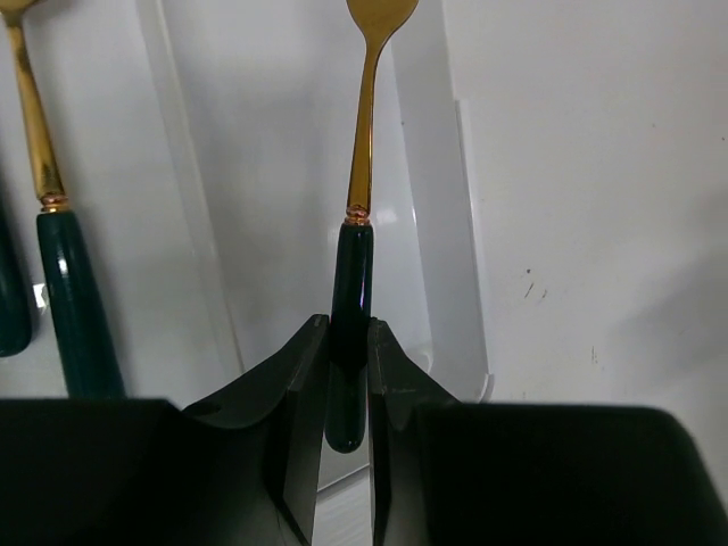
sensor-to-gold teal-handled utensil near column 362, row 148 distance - 5 inches.
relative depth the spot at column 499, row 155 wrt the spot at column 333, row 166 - 2 inches.
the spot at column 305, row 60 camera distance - 7 inches.
